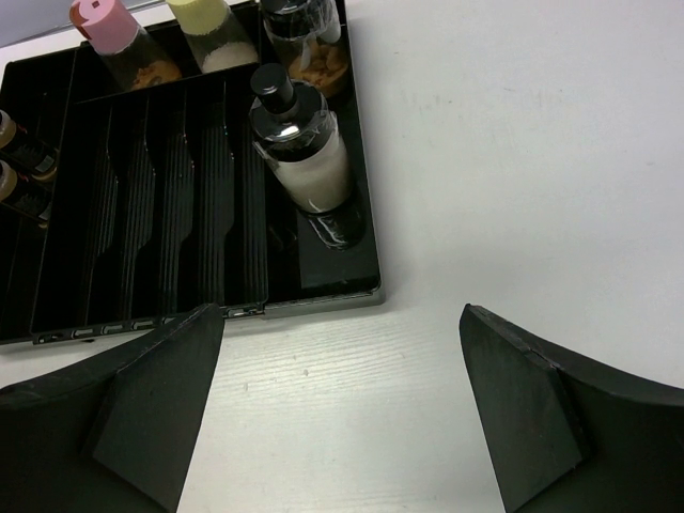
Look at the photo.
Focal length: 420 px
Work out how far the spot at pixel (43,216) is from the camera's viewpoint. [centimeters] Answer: 42.1 cm
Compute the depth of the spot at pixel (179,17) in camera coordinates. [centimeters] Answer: 37.2 cm
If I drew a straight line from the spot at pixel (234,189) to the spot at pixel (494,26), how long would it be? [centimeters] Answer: 31.1 cm
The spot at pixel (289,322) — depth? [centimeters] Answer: 36.3 cm
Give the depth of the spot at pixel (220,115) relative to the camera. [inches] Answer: 17.4 in
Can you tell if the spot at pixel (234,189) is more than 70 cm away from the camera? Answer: no
